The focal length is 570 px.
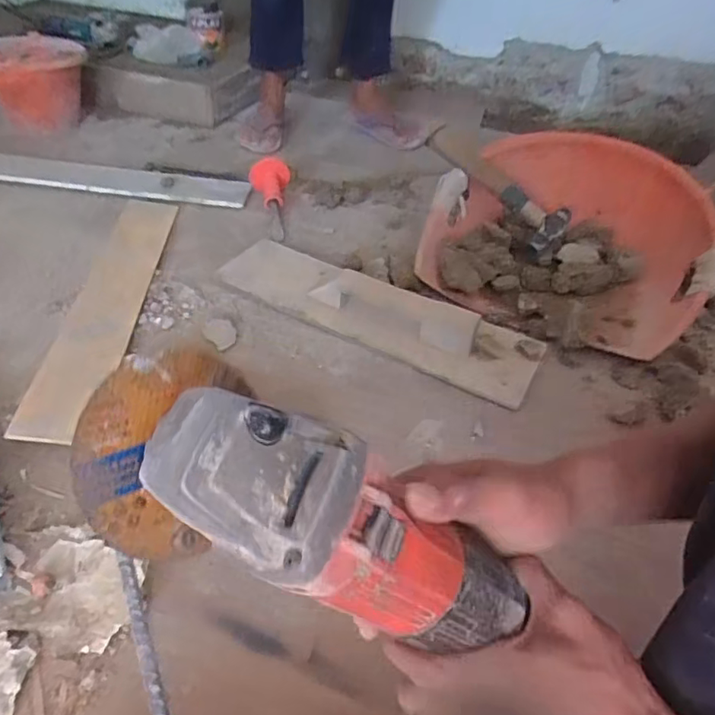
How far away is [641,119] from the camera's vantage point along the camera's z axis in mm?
1692

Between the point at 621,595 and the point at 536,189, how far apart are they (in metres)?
0.74

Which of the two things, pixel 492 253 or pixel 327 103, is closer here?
pixel 492 253

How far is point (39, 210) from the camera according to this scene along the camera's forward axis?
105.1 cm

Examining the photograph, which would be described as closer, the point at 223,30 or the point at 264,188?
the point at 264,188

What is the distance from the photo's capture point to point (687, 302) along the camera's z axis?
881 mm

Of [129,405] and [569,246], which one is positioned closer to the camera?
[129,405]

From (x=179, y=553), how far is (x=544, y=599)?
0.20 m

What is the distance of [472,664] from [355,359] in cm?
53.8

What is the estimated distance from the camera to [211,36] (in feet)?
4.74

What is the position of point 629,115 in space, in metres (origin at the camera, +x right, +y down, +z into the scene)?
(0.795, -0.709, 1.709)

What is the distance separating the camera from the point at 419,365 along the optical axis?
2.594 ft

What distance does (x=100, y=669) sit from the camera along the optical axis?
0.46 m

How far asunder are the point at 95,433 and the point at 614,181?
1.13 meters

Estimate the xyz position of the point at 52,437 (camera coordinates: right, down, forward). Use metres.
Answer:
(-0.336, 0.088, 0.608)

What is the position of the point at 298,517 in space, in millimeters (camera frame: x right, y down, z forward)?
(-22, 59, 205)

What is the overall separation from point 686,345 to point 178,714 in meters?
0.82

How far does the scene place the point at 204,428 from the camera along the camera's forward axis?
0.672 feet

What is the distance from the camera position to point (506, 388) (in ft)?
2.56

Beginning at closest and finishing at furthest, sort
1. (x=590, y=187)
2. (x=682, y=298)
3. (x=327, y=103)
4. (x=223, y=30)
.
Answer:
(x=682, y=298)
(x=590, y=187)
(x=223, y=30)
(x=327, y=103)

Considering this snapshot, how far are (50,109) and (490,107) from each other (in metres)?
1.25

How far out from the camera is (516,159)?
103.3cm

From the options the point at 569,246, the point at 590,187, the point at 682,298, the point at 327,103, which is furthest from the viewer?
the point at 327,103
